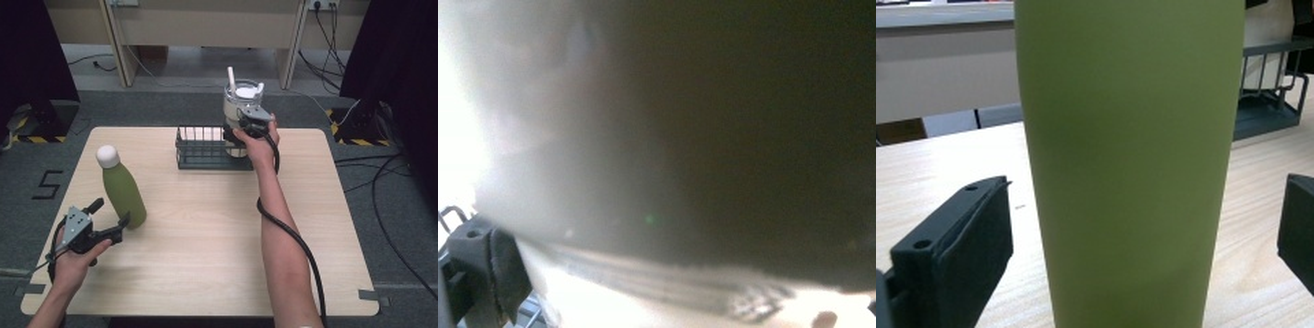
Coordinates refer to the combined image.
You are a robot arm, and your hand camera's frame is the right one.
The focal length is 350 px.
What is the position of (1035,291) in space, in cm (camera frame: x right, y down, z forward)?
(-3.6, 7.7, 21.2)

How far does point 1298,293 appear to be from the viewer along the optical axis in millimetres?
198

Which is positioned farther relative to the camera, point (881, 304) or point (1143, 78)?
point (1143, 78)

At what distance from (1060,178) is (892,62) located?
153.5 cm

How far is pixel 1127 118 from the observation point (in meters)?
0.089

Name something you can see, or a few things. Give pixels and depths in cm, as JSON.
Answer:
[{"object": "green bottle", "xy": [1132, 160], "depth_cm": 9.4}]

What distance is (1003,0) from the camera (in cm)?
152.5

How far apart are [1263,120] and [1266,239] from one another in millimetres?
215

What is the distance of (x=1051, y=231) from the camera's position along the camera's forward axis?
118 mm

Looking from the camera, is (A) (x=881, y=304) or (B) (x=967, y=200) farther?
(B) (x=967, y=200)

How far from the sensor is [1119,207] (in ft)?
0.330

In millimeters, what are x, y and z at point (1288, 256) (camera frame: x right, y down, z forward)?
(52, 24, 89)

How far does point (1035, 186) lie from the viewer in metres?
0.118

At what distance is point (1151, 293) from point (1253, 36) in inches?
13.56

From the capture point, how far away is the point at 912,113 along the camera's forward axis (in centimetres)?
149.4

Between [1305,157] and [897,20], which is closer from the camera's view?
[1305,157]

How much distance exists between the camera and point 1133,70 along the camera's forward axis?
84 mm
